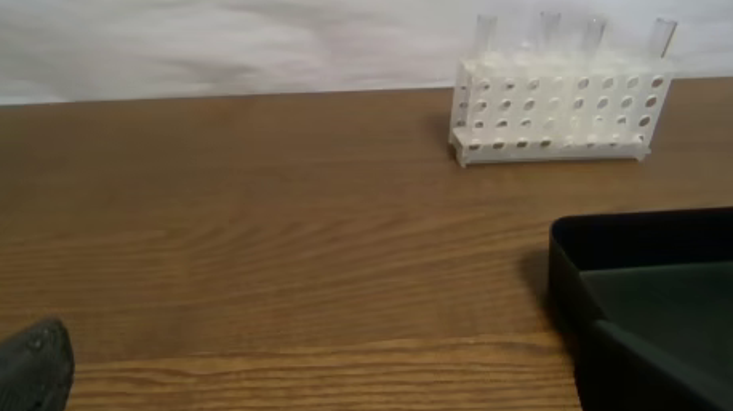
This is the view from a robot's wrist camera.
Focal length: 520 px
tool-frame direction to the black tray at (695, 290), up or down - down
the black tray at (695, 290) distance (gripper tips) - 350 millimeters
